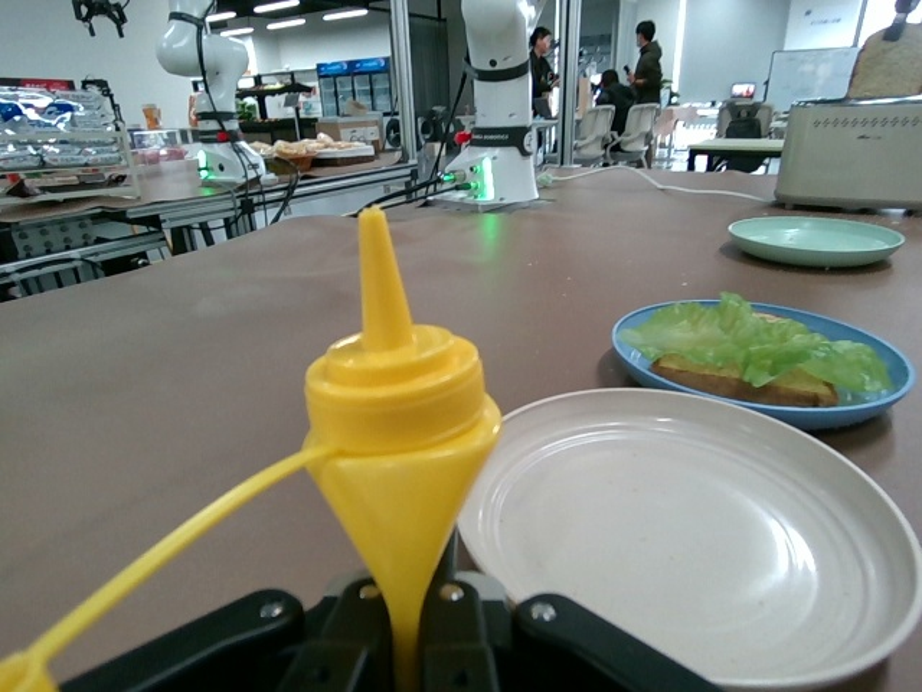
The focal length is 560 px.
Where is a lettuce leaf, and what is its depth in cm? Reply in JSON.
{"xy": [725, 335], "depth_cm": 39.7}
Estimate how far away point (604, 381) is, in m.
0.42
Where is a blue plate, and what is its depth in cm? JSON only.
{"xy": [856, 407], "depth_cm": 32.0}
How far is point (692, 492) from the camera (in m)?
0.29
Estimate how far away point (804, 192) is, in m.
1.01
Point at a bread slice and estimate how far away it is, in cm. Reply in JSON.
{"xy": [795, 388], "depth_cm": 35.6}
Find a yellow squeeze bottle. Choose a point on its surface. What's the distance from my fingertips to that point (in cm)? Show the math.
Where the fingertips would meet: at (427, 551), depth ~ 16.4 cm
Yellow squeeze bottle: at (401, 411), depth ~ 10.5 cm
Ahead = object depth - fingertip depth = 10.5 - 16.4 = -5.9 cm
Right of the fingertips ~ -0.1 cm
Down from the fingertips ~ -4.8 cm
Distance = sqrt(ahead**2 + right**2 + down**2) = sqrt((-5.9)**2 + (-0.1)**2 + (-4.8)**2) = 7.6 cm
